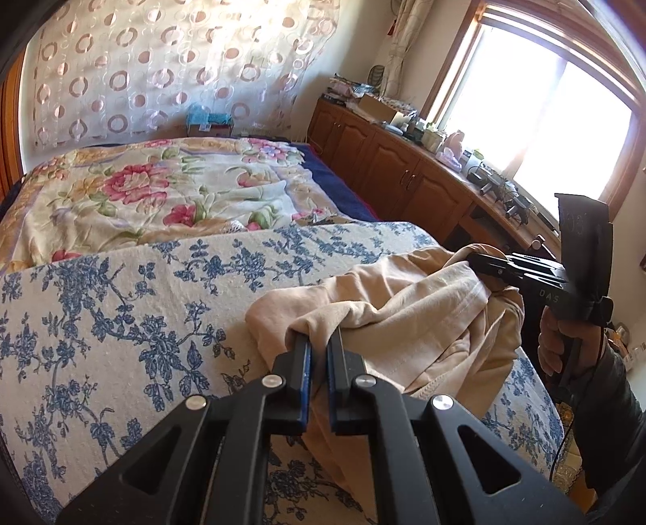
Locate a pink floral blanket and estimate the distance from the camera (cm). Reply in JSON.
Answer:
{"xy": [161, 189], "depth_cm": 65.3}

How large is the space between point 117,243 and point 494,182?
1594mm

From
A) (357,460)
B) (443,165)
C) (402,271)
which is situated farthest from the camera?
(443,165)

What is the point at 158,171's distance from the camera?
2.341ft

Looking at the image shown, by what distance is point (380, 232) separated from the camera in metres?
0.326

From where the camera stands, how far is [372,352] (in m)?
0.131

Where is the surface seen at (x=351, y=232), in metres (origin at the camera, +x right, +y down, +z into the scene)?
(0.038, -0.044, 0.300)

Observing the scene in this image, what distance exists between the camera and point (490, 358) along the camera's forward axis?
0.165 metres

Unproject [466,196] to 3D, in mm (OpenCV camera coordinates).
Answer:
(725, -357, 1050)

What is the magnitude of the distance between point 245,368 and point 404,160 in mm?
1435

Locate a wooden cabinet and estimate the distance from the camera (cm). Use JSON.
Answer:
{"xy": [395, 170], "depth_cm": 135.0}

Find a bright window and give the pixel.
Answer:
(544, 112)

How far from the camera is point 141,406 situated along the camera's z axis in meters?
0.103

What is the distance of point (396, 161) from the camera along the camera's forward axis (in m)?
1.330

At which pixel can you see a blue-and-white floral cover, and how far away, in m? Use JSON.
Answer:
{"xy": [121, 323], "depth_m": 0.130}

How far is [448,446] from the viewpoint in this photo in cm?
4.5

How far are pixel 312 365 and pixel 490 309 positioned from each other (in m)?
0.178

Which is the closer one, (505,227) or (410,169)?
(505,227)

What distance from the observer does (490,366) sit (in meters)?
0.164

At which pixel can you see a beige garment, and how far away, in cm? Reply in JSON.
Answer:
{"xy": [387, 319], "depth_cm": 14.4}

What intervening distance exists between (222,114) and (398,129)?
1.201 metres

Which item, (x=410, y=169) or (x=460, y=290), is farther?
(x=410, y=169)
